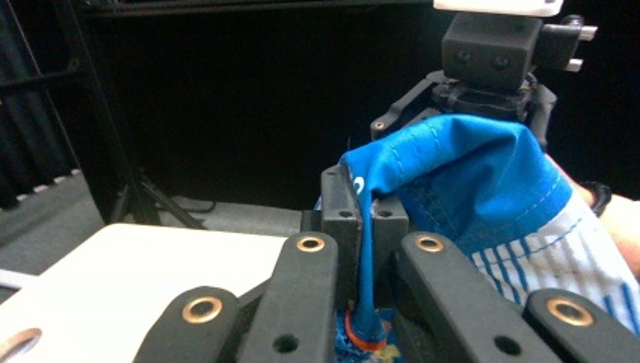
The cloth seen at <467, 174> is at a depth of 95 millimetres.
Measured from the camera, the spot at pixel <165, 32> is 1232 millimetres away.
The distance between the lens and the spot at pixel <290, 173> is 1411 millimetres.
